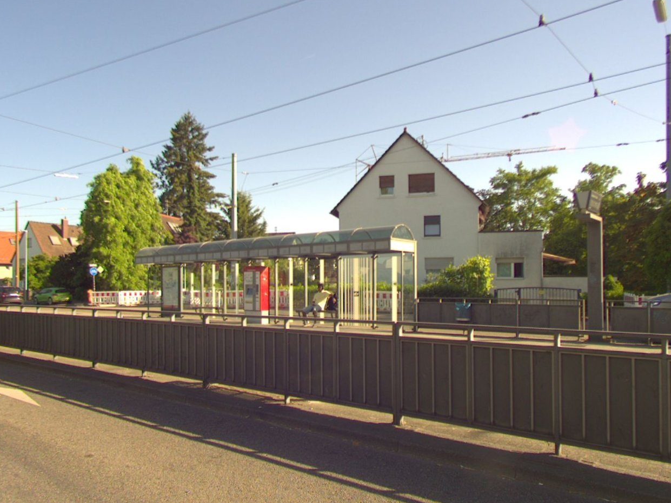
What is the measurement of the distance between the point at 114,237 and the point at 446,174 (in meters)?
26.6

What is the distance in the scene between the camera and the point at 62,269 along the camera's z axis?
48.6 m

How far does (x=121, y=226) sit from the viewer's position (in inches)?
1744

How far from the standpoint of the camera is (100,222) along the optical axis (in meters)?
44.5

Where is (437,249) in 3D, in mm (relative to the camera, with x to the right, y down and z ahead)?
(6677, -82, 36136)

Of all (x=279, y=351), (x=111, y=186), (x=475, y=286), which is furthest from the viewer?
(x=111, y=186)

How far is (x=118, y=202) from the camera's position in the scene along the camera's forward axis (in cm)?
4510

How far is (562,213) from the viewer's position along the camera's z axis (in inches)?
2101

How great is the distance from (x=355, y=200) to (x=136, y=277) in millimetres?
21015

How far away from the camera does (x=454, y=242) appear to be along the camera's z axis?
35910mm

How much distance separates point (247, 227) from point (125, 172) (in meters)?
18.8

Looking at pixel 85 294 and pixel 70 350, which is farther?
pixel 85 294

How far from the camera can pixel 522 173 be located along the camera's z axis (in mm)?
56786

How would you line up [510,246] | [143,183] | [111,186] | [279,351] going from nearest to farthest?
1. [279,351]
2. [510,246]
3. [111,186]
4. [143,183]

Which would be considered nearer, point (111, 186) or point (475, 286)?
point (475, 286)

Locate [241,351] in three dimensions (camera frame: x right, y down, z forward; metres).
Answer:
(-1.11, 1.16, 6.31)

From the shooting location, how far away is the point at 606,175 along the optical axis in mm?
43835

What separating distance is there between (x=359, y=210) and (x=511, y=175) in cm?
2715

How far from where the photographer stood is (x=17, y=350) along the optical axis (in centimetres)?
1015

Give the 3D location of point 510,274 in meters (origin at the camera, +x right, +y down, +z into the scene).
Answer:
(11.16, 1.43, 35.39)

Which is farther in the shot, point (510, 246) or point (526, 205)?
point (526, 205)

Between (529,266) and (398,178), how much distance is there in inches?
394

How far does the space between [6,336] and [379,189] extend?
95.1 ft
